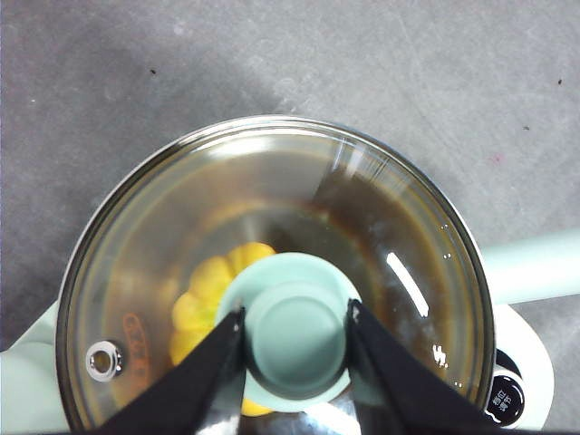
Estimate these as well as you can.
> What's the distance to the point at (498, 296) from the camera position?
0.193 m.
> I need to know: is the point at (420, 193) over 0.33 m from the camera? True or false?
False.
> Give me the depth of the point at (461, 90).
0.332 m.
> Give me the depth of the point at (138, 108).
0.305 m.
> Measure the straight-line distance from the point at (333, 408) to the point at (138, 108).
0.253 m.
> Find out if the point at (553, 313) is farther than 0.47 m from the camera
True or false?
False.
